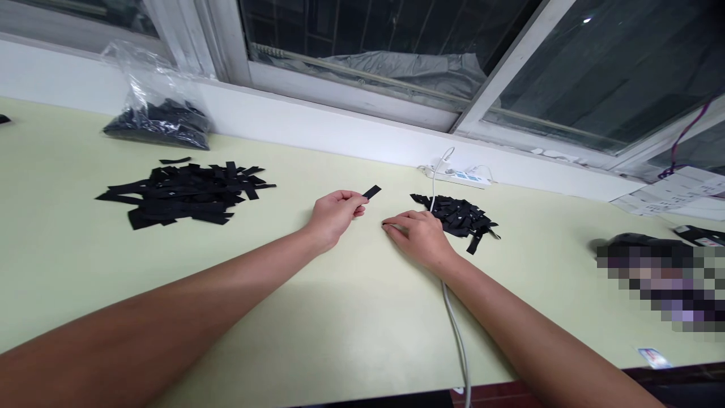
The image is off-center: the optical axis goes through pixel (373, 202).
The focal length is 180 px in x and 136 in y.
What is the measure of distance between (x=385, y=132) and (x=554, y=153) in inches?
26.53

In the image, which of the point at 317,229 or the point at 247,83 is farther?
the point at 247,83

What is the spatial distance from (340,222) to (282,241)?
0.076m

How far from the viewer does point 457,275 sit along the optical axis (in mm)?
243

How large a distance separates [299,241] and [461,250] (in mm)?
296

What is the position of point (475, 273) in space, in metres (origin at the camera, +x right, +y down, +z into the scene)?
(0.139, 0.128, 0.246)

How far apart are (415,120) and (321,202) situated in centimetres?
52.6

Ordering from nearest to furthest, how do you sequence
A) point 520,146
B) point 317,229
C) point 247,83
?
point 317,229
point 247,83
point 520,146

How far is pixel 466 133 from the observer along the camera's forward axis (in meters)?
0.603

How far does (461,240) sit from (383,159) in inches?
14.76

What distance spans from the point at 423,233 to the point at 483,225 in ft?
0.716

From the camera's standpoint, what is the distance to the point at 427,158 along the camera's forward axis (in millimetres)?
614

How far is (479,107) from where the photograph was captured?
547 millimetres

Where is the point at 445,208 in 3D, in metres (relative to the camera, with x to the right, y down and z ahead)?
(0.160, 0.019, 0.397)

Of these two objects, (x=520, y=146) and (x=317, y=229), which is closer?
(x=317, y=229)

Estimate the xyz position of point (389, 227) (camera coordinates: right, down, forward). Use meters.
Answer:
(0.031, 0.061, 0.333)

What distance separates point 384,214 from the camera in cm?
38.8

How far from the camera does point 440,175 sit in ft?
1.884

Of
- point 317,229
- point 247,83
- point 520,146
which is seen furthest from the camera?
point 520,146

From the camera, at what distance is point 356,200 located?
27.7 centimetres

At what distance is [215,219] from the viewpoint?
0.911ft

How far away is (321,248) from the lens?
0.240 metres
